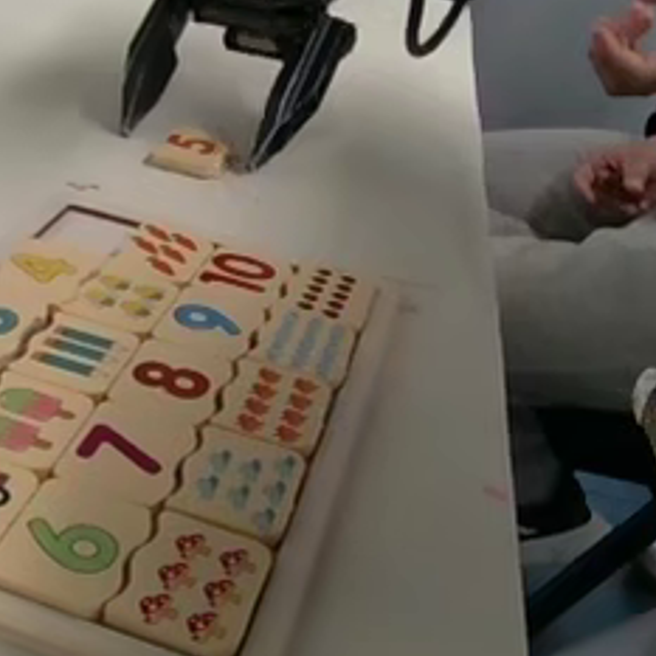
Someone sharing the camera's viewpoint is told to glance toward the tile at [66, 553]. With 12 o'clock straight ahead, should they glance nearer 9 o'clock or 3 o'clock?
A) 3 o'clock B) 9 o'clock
B)
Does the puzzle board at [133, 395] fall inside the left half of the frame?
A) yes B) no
A)
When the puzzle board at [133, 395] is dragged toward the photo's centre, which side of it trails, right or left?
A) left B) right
A)
